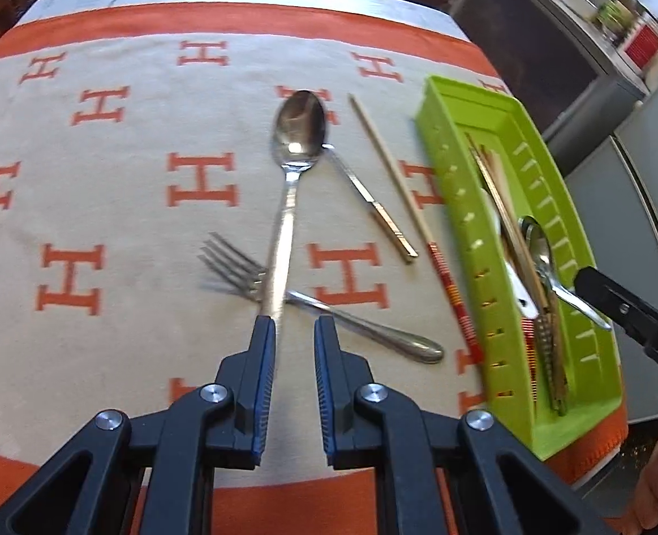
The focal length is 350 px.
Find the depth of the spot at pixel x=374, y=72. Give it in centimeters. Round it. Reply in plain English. 31 centimetres from the camera.
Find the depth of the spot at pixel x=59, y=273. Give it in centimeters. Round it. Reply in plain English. 17 centimetres from the camera.
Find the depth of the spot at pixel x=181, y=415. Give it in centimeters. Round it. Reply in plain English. 7 centimetres from the camera.
